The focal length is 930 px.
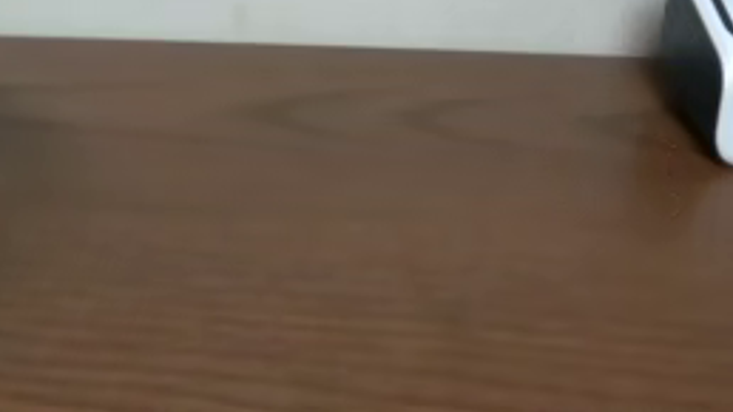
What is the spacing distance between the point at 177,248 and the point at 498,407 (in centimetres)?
16.2

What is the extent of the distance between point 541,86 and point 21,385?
364mm

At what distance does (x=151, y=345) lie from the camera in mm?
359

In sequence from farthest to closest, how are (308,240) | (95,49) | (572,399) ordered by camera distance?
1. (95,49)
2. (308,240)
3. (572,399)

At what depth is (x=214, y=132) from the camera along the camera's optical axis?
50.7 centimetres

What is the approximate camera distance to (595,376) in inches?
14.01

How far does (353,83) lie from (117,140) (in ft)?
0.50

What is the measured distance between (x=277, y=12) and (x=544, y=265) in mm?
281

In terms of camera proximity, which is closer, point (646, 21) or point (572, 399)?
point (572, 399)

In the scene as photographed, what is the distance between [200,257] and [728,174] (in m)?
0.28

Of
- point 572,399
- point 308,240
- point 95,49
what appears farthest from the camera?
point 95,49

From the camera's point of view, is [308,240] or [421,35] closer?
[308,240]

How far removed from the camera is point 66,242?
41.4 centimetres

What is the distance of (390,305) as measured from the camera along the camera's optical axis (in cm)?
38.7

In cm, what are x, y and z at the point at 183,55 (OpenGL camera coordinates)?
(-11.8, 9.7, -59.2)

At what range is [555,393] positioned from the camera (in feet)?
1.14

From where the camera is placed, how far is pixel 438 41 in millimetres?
618

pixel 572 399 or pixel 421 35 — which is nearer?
pixel 572 399

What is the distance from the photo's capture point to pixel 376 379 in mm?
348

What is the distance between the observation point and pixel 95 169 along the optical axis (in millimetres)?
469

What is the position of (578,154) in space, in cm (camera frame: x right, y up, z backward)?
(11.5, 2.8, -50.3)

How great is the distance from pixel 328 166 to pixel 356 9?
0.17 meters

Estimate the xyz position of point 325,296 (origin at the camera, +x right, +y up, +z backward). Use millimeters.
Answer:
(-17, -38, -389)
